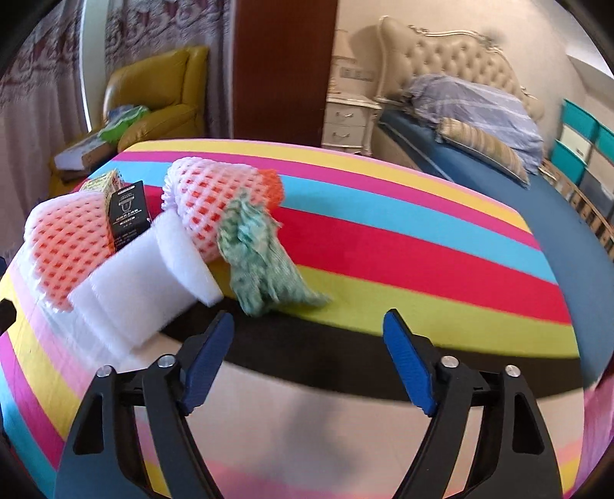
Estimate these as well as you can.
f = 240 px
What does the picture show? A robot gripper is over a table with a colourful striped cover, holding a white roll, foam-netted items and a crumpled green object, with a bed and an armchair behind.
Estimate the extra distance from the camera to the blue bed at (478, 165) compared with point (299, 260). I need it in centimeters. 62.8
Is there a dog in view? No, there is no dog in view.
how far the blue bed at (478, 165) from the white nightstand at (347, 119)
I need it in centimeters. 85.6
distance from camera to point (441, 253)? I need it in centimeters. 19.7
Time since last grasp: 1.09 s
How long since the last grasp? It has been 1.09 s since the last grasp.
which is deeper point (378, 385) or the white nightstand at (347, 119) white nightstand at (347, 119)
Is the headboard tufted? Yes, it's tufted.
